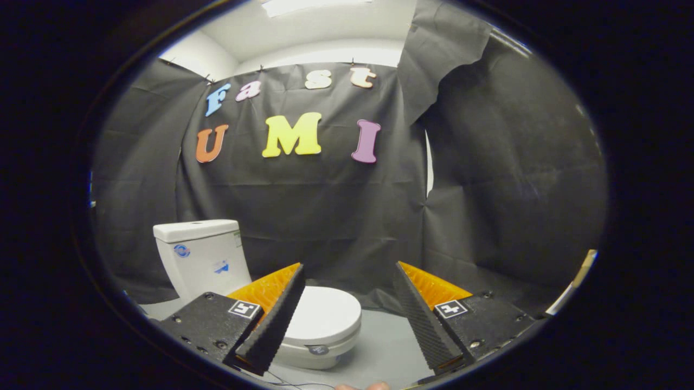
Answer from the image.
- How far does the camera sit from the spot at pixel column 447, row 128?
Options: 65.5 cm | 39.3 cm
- 65.5 cm
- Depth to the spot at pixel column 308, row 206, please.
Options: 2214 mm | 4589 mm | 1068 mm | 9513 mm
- 1068 mm
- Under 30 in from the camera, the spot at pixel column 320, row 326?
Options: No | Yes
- Yes
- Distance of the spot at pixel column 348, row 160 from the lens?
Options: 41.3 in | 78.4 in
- 41.3 in
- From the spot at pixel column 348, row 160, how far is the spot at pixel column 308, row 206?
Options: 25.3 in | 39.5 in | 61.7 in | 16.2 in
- 16.2 in
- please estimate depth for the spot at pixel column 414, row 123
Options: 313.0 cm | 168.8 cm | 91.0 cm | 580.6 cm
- 91.0 cm
